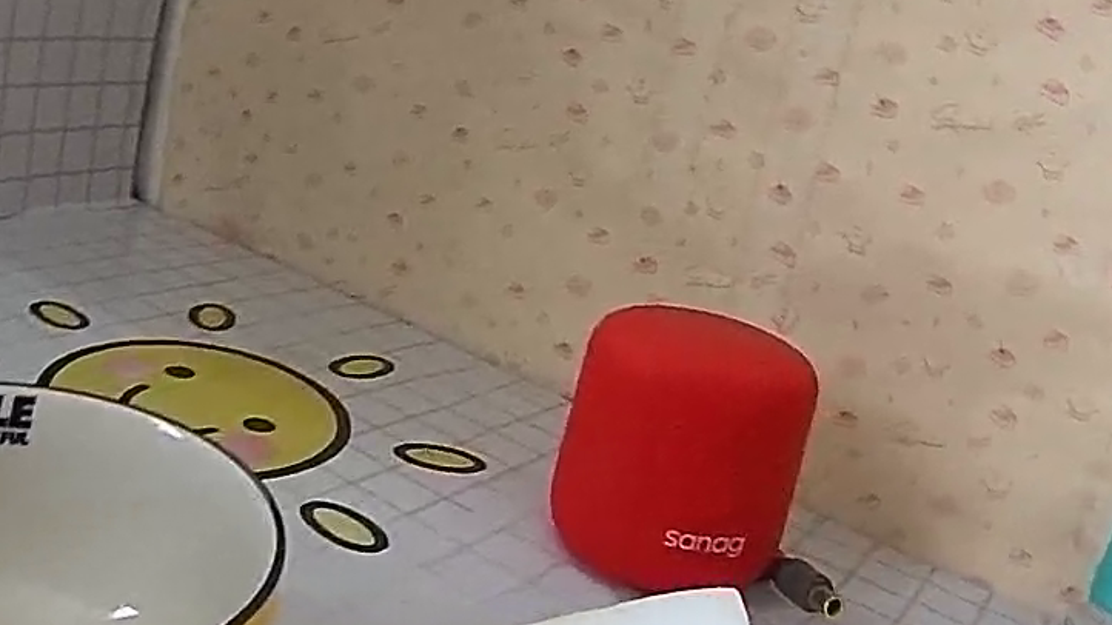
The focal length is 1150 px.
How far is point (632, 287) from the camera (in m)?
0.49
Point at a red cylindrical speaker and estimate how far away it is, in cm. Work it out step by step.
Position in the image: (687, 424)
Edge pixels: (565, 423), (797, 481)
Apparent span = √((797 − 565)² + (481 − 423)²) = 239 px
Actual span ≈ 7.6 cm
Distance from the camera = focal length × actual span ÷ apparent span = 1150 × 7.6 ÷ 239 = 36.6 cm
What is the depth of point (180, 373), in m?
0.43
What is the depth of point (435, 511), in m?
0.39
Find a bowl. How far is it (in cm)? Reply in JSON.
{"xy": [122, 493], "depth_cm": 24.8}
